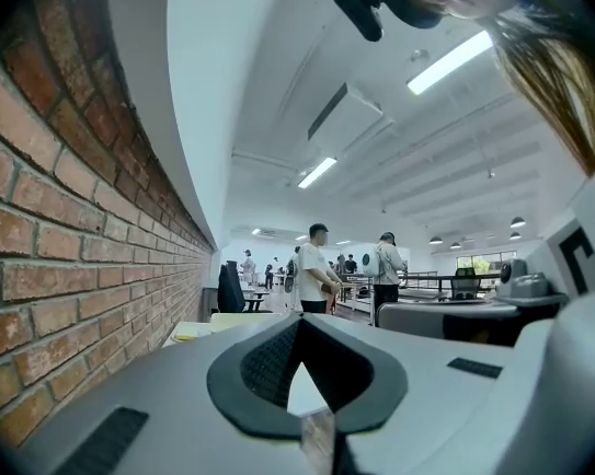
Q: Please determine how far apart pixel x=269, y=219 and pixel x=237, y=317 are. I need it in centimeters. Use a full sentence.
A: Pixel x=269, y=219 and pixel x=237, y=317 are 329.4 cm apart.
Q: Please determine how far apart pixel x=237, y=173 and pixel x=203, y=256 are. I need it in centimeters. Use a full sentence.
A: Pixel x=237, y=173 and pixel x=203, y=256 are 200.8 cm apart.
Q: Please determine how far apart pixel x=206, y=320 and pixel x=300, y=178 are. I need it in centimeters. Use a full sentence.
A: Pixel x=206, y=320 and pixel x=300, y=178 are 312.1 cm apart.
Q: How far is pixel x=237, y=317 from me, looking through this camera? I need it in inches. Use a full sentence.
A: Pixel x=237, y=317 is at a depth of 30.1 in.
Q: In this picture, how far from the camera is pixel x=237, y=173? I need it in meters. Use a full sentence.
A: Along the camera's viewing axis, pixel x=237, y=173 is 3.188 m out.
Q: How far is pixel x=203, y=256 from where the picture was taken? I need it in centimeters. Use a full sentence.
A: The estimated depth of pixel x=203, y=256 from the camera is 194.5 cm.
